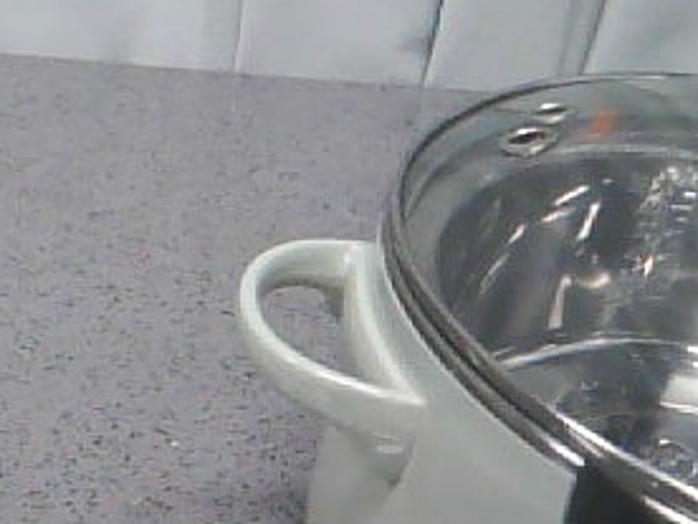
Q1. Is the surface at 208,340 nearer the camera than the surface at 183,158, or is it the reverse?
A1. the surface at 208,340

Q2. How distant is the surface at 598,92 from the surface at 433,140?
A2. 7.6 centimeters

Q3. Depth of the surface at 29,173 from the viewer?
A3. 60.6 centimeters

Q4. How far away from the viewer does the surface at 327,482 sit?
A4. 34.0 centimeters

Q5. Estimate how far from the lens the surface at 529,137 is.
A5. 39.6 centimeters

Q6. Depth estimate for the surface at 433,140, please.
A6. 36.4 centimeters

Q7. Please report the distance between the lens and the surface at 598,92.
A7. 41.3 centimeters

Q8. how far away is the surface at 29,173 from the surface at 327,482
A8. 32.4 centimeters

